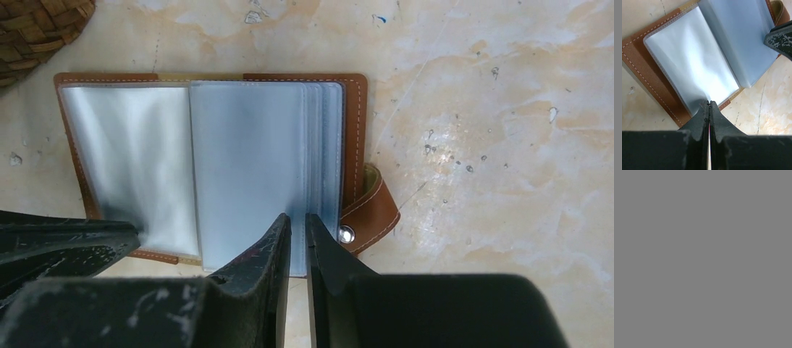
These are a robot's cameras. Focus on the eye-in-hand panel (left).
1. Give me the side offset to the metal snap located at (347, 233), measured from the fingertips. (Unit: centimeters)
Right by 2.3 centimetres.
